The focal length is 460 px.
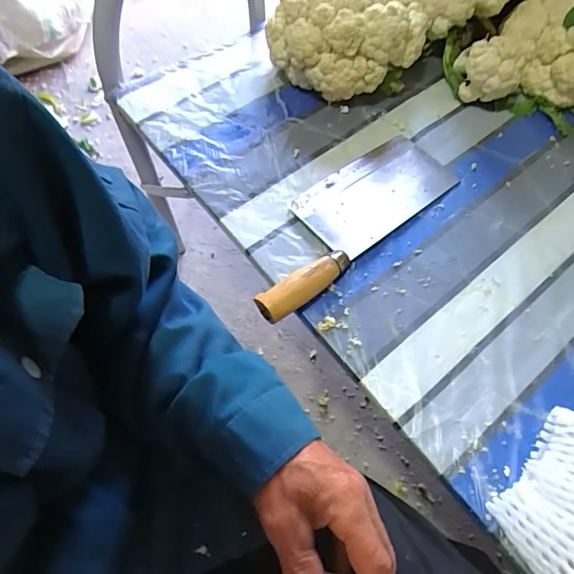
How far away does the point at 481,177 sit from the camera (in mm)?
521

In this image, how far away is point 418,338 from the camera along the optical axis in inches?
17.30

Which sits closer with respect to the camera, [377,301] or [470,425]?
[470,425]

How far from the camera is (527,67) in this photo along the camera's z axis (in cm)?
55.5

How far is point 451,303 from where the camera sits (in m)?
0.455

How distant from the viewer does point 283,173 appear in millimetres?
528

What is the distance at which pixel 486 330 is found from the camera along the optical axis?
1.441 feet

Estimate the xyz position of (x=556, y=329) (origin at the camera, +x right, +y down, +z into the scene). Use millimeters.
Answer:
(264, 41, 437)

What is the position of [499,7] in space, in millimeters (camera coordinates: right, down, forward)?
(264, -347, 556)

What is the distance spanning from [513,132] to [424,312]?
0.900ft

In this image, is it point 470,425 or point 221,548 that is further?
point 470,425

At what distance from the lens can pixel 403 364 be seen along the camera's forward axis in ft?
1.405

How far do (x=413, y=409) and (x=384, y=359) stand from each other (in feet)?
0.170

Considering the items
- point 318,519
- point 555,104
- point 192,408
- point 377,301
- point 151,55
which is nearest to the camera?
point 318,519

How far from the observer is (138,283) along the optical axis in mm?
285

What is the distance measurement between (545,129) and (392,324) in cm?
33.3

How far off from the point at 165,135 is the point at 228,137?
7.3 centimetres

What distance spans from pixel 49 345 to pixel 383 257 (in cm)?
33.0

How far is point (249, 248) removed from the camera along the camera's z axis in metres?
0.485

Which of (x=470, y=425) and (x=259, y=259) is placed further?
(x=259, y=259)

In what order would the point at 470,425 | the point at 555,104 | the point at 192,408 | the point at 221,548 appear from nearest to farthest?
the point at 192,408 → the point at 221,548 → the point at 470,425 → the point at 555,104

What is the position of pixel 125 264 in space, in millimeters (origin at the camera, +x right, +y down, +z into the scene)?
(-94, -13, 275)

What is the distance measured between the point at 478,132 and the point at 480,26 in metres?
0.160
